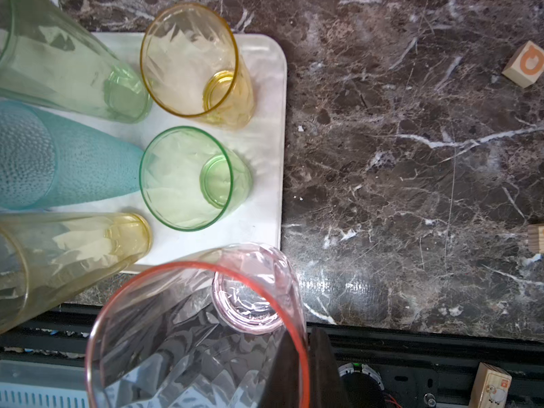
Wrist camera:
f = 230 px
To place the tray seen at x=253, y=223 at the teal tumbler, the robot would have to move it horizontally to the left in the image.
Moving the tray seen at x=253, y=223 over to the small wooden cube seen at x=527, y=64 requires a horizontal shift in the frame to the right.
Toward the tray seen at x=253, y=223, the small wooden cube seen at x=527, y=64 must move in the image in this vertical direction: down.
